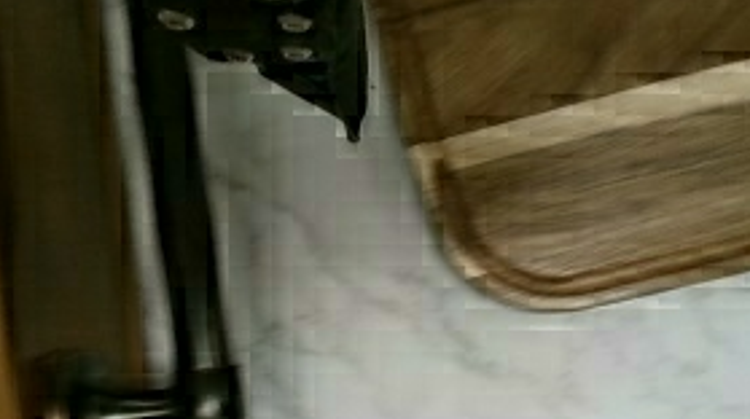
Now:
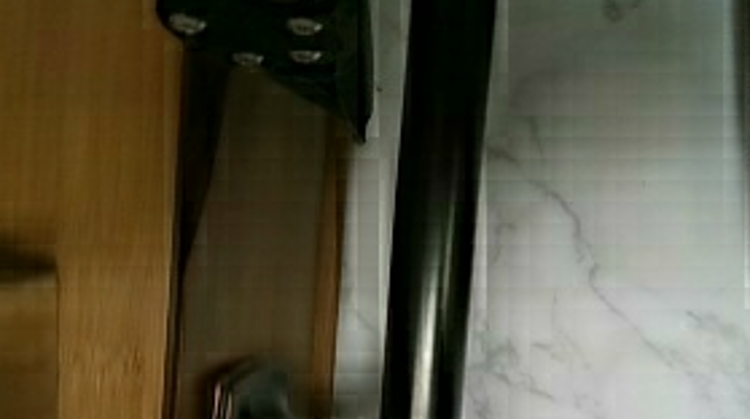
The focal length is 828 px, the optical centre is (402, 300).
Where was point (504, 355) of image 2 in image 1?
[275, 330]
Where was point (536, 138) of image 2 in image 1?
[265, 173]
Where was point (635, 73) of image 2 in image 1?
[324, 116]
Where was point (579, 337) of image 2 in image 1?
[324, 306]
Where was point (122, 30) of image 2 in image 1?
out of view
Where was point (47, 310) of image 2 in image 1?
out of view
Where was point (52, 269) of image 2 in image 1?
out of view
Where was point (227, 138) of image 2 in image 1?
[27, 192]
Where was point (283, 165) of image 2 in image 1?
[74, 212]
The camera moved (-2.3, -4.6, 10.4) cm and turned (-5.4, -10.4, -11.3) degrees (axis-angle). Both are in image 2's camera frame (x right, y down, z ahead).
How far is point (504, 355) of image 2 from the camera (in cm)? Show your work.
Same point in image 1: (275, 330)
Lens distortion: small
Without the rotation = (275, 330) rotated by (5.4, 10.4, 11.3) degrees = (430, 242)
Disparity in y = 242 - 355 = -113 px
Pixels from centre = 242 - 300 = -58 px
Depth = (focal length * move down - pixels from centre * move ahead) / disparity = (828 * (-4.6) - (-58) * 10.4) / (-113) = (-3808.8 - (-603.2)) / (-113) = -3205.6 / (-113) = 28.4 cm
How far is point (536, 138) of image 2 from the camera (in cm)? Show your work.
Same point in image 1: (265, 173)
Lens distortion: small
Without the rotation = (265, 173) rotated by (5.4, 10.4, 11.3) degrees = (450, 84)
Disparity in x = 450 - 536 = -86 px
Pixels from centre = 450 - 402 = 48 px
Depth = (focal length * move right - pixels from centre * move ahead) / disparity = (828 * (-2.3) - 48 * 10.4) / (-86) = (-1904.4 - 499.2) / (-86) = -2403.6 / (-86) = 27.9 cm
